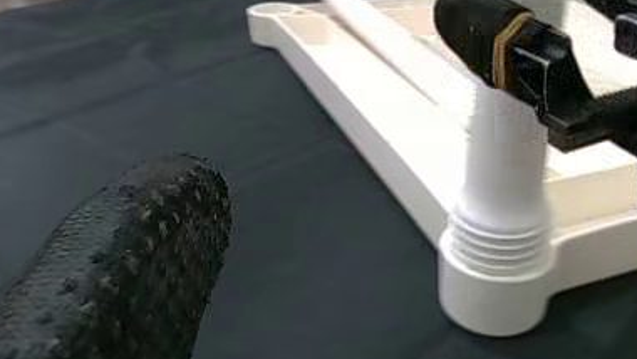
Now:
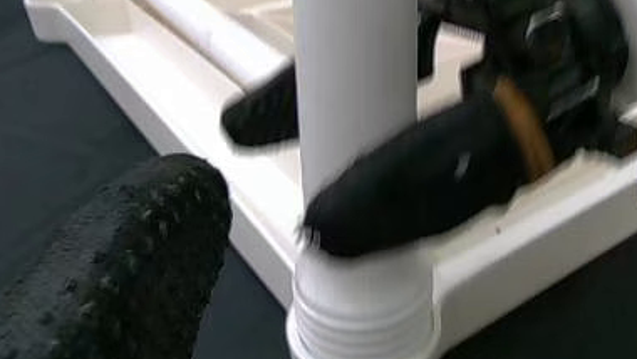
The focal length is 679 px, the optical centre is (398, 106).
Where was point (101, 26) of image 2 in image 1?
[306, 36]
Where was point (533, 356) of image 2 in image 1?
[626, 308]
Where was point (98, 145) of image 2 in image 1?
[300, 121]
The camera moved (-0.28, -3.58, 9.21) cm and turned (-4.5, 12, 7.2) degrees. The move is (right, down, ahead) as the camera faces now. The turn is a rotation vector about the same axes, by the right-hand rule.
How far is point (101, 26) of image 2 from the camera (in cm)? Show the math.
Match in image 1: (306, 36)
Lens distortion: small
With the camera's turn undone = (306, 36) rotated by (4.5, -12, -7.2) degrees = (141, -2)
Disparity in x = 141 − 101 = 40 px
Pixels from centre = 141 − 398 = -257 px
Depth = (focal length × move right − pixels from centre × move ahead) / disparity = (679 × (-0.28) − (-257) × 9.21) / 40 = (-190.12 − (-2366.97)) / 40 = 2176.85 / 40 = 54.4 cm
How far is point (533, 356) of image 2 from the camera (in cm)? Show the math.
Match in image 1: (626, 308)
Lens distortion: small
With the camera's turn undone = (626, 308) rotated by (4.5, -12, -7.2) degrees = (492, 224)
Disparity in y = 224 − 356 = -132 px
Pixels from centre = 224 − 106 = 118 px
Depth = (focal length × move down − pixels from centre × move ahead) / disparity = (679 × (-3.58) − 118 × 9.21) / (-132) = (-2430.82 − 1086.78) / (-132) = -3517.6 / (-132) = 26.6 cm
